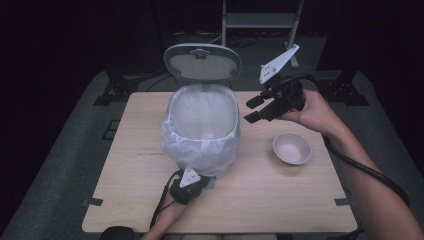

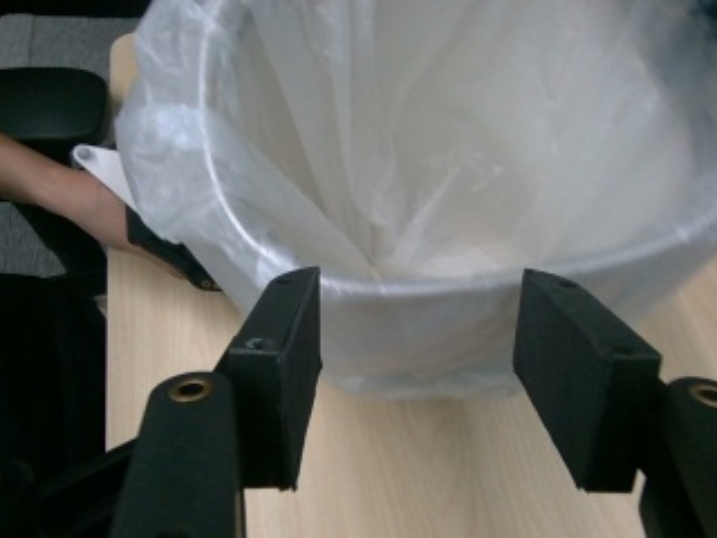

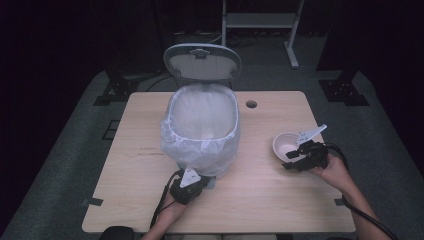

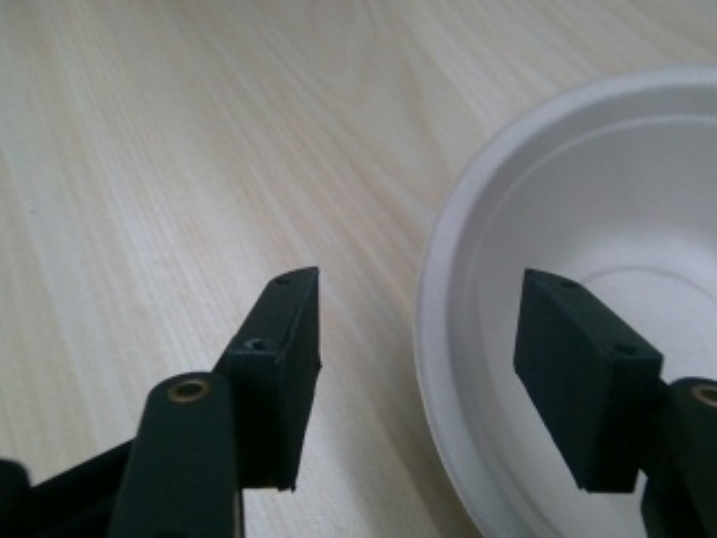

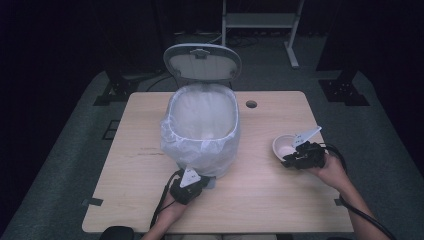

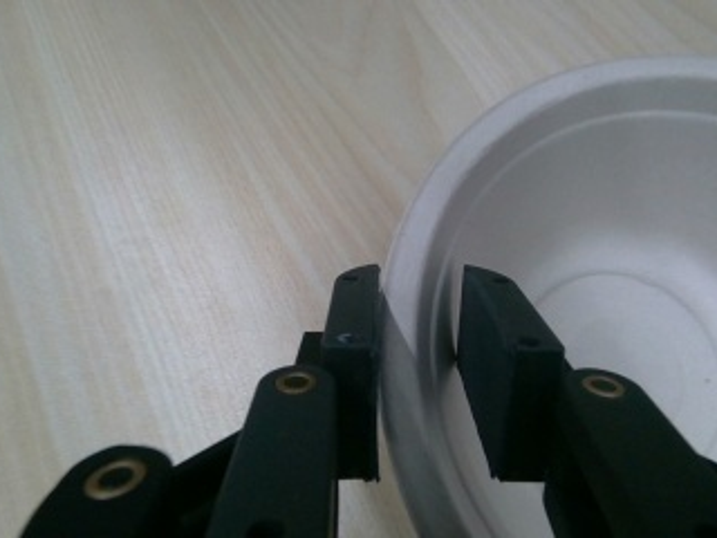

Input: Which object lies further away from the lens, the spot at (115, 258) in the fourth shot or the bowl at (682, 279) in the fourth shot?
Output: the spot at (115, 258) in the fourth shot
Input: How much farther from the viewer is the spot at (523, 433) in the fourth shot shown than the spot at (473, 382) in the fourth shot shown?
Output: 20 mm
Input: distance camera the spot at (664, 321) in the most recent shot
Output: 122 mm
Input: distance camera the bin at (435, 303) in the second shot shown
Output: 156 mm
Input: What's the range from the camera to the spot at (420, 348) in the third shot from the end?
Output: 103 mm
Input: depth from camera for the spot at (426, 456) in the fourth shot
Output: 136 mm
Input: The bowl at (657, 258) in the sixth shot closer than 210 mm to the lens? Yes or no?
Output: yes
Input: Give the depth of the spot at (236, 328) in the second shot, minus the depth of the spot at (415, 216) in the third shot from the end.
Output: 238 mm
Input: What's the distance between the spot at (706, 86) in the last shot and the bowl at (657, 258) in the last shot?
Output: 48 mm
